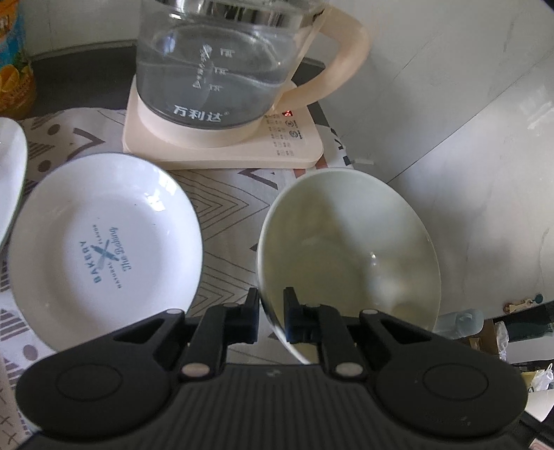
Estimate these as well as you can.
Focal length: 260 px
What's the distance between the point at (491, 304) and the point at (134, 146), in centimetres? Spell it out. Answer: Ninety-one centimetres
Measured from the camera, is the point at (334, 19) farther than the point at (134, 146)? Answer yes or no. Answer: No
Estimate the distance that separates the point at (334, 19) and the point at (171, 178). Use centimetres. Spell it out. Answer: Twenty centimetres
